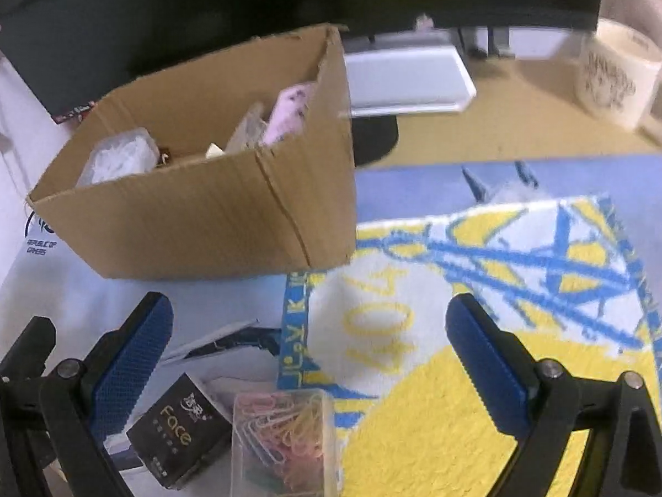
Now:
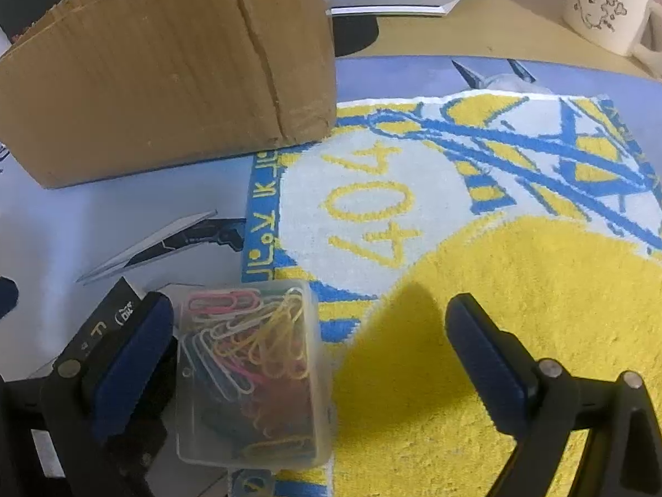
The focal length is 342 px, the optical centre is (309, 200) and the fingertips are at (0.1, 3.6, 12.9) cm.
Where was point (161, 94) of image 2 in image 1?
[208, 236]
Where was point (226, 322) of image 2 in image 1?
[267, 416]
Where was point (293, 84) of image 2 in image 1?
[314, 233]
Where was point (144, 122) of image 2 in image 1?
[194, 251]
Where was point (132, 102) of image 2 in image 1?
[183, 238]
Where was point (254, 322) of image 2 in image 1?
[287, 417]
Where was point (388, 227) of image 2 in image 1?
[391, 342]
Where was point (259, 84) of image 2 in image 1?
[288, 234]
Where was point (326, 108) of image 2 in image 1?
[344, 243]
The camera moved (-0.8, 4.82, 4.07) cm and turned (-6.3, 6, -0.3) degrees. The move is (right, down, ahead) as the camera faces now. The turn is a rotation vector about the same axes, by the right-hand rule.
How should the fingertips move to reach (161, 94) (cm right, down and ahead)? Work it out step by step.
In image 1: (208, 236)
Lens distortion: too large to triangulate
Estimated depth ~ 13.9 cm
Right of the camera ~ -6.7 cm
Down from the camera ~ -4.8 cm
From the fingertips = (right, down, depth) - fingertips = (-6.7, -4.8, 13.9) - (0.1, 3.6, 12.9) = (-6.8, -8.4, 1.0) cm
Between the fingers? no
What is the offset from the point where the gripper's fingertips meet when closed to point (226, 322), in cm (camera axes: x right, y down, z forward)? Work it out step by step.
In image 1: (267, 416)
Lens distortion: too large to triangulate
Estimated depth ~ 11.2 cm
Right of the camera ~ -2.9 cm
Down from the camera ~ 4.3 cm
From the fingertips = (right, down, depth) - fingertips = (-2.9, 4.3, 11.2) - (0.1, 3.6, 12.9) = (-3.0, 0.7, -1.7) cm
Between the fingers? maybe
